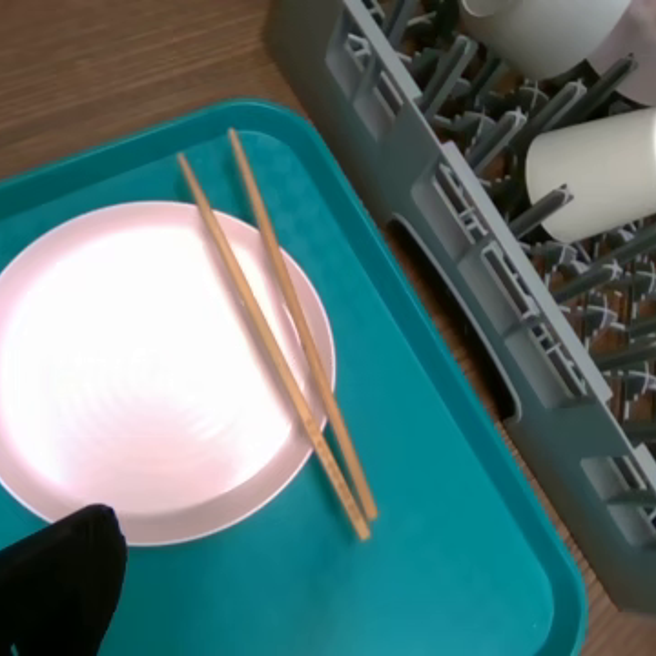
(1) Estimate the left/right move needed to align the gripper with the plate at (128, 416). (in centimetres) A rough figure will do. Number only. Count left as positive.
Solution: 15
(2) Would the hand remain short of the plate following a 30 cm forward move along its axis? Reply YES or NO.
Solution: NO
